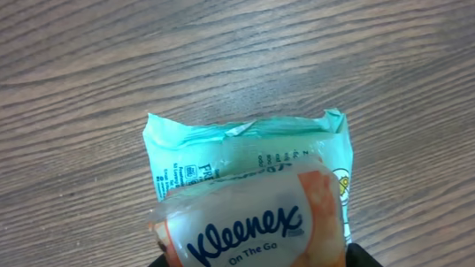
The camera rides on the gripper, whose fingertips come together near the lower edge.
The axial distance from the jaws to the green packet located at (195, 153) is 21 mm.
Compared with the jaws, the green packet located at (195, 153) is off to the left.
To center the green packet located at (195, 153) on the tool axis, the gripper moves 23 mm left and 29 mm up.
